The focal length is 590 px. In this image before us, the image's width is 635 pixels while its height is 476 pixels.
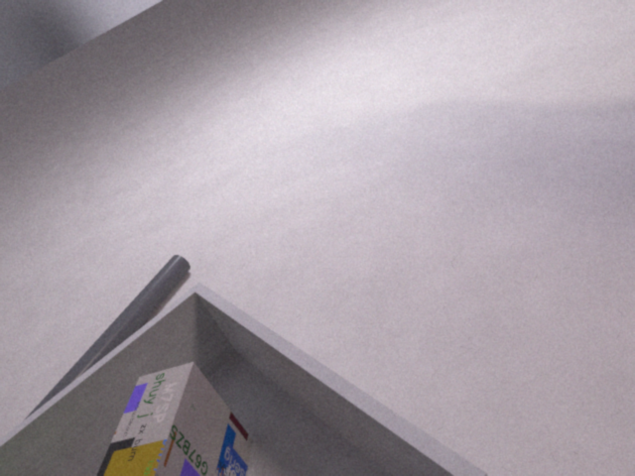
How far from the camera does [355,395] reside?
1.026ft

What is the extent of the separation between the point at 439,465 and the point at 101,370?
286 millimetres

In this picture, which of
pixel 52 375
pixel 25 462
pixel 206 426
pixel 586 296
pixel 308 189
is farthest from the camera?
pixel 308 189

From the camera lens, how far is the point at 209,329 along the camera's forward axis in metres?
0.49

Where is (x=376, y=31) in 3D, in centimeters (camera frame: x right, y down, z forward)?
(11.8, -41.3, 117.8)

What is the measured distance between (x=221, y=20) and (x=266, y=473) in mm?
2136

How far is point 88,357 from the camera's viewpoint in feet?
1.87

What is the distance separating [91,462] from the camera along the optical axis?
0.46 m

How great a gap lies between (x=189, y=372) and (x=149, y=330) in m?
0.10

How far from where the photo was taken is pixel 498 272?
457 mm

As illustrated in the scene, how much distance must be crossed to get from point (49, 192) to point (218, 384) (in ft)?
3.05

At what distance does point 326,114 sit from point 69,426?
60.7 centimetres

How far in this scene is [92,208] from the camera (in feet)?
3.38

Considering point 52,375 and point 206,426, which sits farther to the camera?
point 52,375

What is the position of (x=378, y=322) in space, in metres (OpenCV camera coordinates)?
(0.048, 0.067, 0.469)

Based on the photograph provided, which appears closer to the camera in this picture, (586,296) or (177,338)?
(586,296)

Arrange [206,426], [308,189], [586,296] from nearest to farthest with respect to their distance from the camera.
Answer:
[206,426] → [586,296] → [308,189]

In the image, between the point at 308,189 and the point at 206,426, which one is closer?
the point at 206,426

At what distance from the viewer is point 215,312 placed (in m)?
0.46

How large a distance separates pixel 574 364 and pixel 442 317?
0.10 m

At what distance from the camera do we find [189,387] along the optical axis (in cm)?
36.5

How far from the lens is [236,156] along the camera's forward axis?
932mm

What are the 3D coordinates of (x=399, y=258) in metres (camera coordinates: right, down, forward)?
(0.073, 0.018, 0.527)
